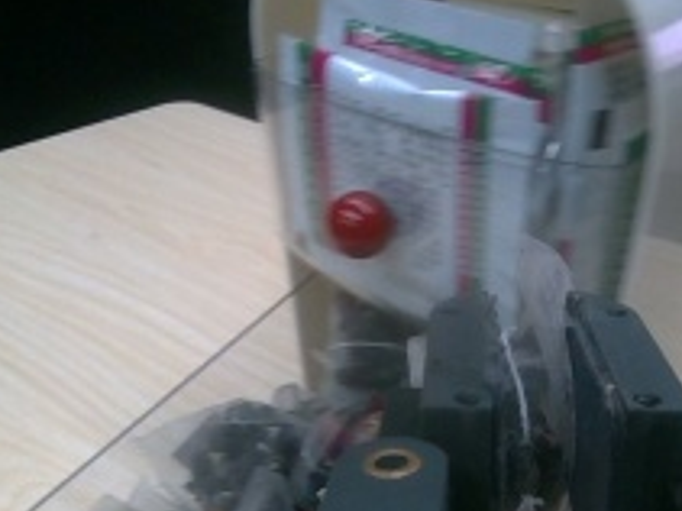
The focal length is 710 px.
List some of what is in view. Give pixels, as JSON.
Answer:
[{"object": "small clear packet", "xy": [522, 399]}]

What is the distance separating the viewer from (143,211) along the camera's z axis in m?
0.510

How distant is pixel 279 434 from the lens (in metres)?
0.228

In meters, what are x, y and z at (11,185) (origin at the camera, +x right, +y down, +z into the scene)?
(-0.232, -0.048, 0.553)

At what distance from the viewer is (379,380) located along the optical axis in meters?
0.237

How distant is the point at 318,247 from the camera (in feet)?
0.717

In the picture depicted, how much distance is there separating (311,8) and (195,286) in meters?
0.238

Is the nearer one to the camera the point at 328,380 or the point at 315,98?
the point at 315,98

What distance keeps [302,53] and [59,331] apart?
261 mm

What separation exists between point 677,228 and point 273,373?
0.473ft

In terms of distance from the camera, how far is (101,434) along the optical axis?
1.063 feet

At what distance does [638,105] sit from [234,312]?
0.287 metres

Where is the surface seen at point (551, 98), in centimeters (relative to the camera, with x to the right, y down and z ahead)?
(5.0, -3.7, 16.3)

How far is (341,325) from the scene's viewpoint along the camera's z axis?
24.7 centimetres

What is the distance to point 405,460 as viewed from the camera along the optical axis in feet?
0.231

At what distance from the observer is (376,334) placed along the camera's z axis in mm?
241

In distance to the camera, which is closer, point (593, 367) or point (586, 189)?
point (593, 367)

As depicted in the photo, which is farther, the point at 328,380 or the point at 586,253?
the point at 328,380
